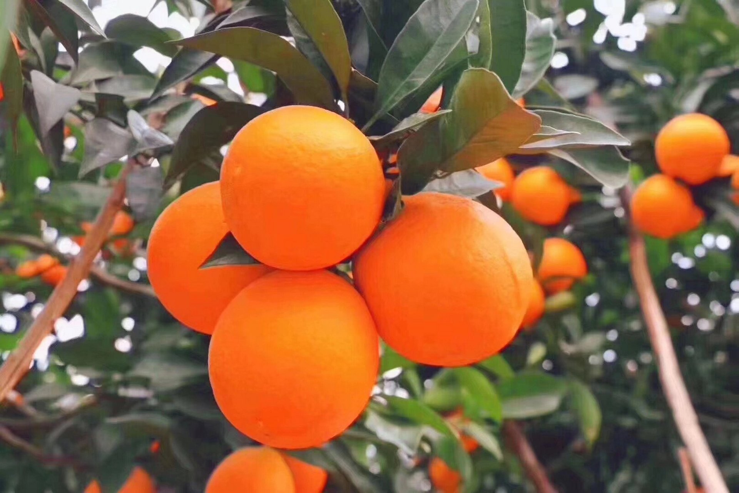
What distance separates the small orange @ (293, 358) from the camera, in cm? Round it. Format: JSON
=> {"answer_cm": 46}
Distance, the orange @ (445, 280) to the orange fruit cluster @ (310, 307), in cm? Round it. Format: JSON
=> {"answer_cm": 6}
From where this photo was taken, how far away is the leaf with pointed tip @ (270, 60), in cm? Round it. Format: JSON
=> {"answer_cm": 50}
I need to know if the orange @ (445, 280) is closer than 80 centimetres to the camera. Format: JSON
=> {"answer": true}
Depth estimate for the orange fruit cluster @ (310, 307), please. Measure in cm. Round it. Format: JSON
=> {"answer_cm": 47}
